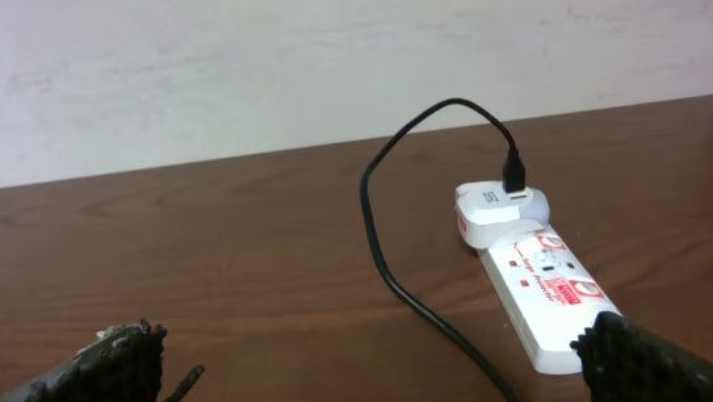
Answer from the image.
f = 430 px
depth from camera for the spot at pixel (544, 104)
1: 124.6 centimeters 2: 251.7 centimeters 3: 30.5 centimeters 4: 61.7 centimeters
4
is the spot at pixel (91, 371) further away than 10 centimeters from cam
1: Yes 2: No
2
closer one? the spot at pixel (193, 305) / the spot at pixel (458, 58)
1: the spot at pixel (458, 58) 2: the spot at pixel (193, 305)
2
